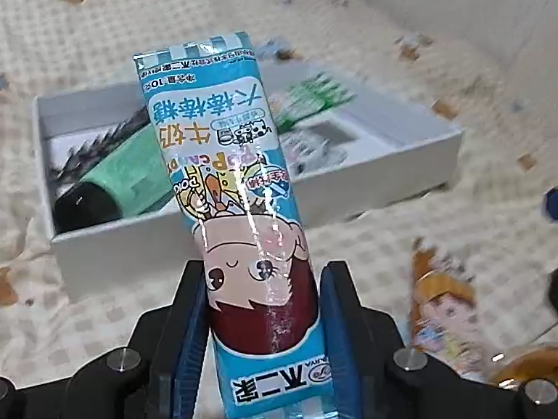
3D distance between the blue candy pack at (204, 98) and the white box at (403, 150)	16.0 cm
the blue candy pack at (204, 98) aperture needed	2.9 cm
deeper of the blue candy pack at (204, 98) and the white box at (403, 150)	the white box
